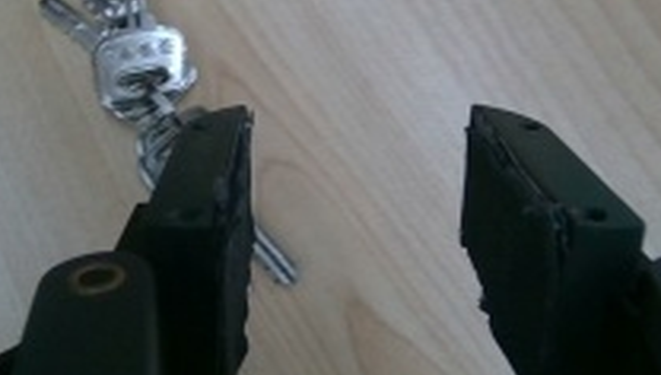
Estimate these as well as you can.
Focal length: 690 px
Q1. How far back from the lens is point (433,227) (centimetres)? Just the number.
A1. 18.5

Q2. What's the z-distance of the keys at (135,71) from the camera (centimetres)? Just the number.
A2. 18.8

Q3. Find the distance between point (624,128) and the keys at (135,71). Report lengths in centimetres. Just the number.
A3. 13.4

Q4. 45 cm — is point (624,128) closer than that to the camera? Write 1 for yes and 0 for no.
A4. 1

